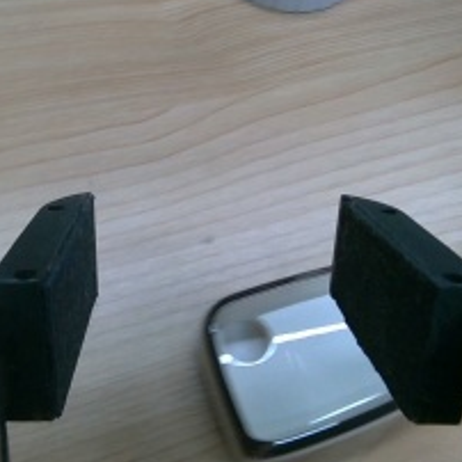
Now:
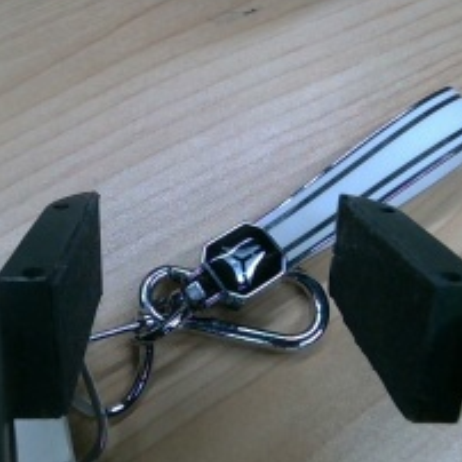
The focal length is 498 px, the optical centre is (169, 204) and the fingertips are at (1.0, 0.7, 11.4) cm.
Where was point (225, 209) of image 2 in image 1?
out of view
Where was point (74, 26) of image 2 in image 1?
[396, 57]
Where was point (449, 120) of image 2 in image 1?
out of view
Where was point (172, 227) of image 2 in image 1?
out of view
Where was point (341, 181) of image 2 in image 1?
out of view
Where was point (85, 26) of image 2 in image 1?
[406, 58]
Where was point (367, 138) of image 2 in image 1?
out of view
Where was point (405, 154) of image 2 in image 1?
out of view
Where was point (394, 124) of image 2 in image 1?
out of view
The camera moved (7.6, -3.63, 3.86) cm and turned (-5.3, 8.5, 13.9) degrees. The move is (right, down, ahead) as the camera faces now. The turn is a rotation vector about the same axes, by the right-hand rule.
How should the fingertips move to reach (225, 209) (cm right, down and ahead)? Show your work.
In image 1: out of view, so can't triangulate
Depth: about 13.7 cm
Right of the camera = (x - centre x) * depth / focal length = (225 - 169) * 13.7 / 498 = 1.5 cm
Down from the camera = (y - centre y) * depth / focal length = (209 - 204) * 13.7 / 498 = 0.1 cm
From the fingertips = (right, down, depth) - fingertips = (1.5, 0.1, 13.7) - (1.0, 0.7, 11.4) = (0.5, -0.6, 2.3) cm
Would closing now pinch that exact spot? no
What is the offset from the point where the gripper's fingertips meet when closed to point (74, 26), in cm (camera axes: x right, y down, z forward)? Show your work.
In image 1: (396, 57)
Lens distortion: small
Corrected for the turn = (396, 57) rotated by (5.3, -8.5, -13.9) degrees = (273, -27)
Disparity in x = 273 - 74 = 199 px
Pixels from centre = 273 - 169 = 104 px
Depth = (focal length * move right - pixels from centre * move ahead) / disparity = (498 * 7.6 - 104 * 3.86) / 199 = (3784.8 - 401.44) / 199 = 3383.36 / 199 = 17.0 cm
Right of the camera = (x - centre x) * depth / focal length = (74 - 169) * 17.0 / 498 = -3.2 cm
Down from the camera = (y - centre y) * depth / focal length = (26 - 204) * 17.0 / 498 = -6.1 cm
From the fingertips = (right, down, depth) - fingertips = (-3.2, -6.1, 17.0) - (1.0, 0.7, 11.4) = (-4.2, -6.8, 5.6) cm
Would closing now pinch that exact spot? no
